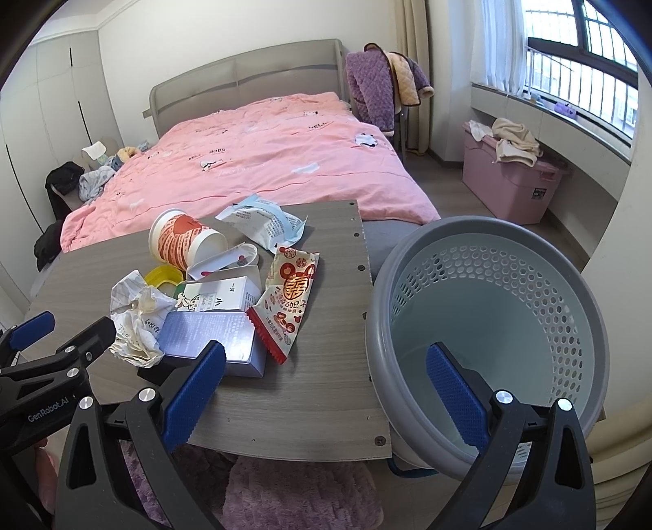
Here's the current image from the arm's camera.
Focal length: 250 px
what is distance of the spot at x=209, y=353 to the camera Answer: Roughly 0.093 metres from the viewpoint.
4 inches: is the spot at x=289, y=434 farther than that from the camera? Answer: yes
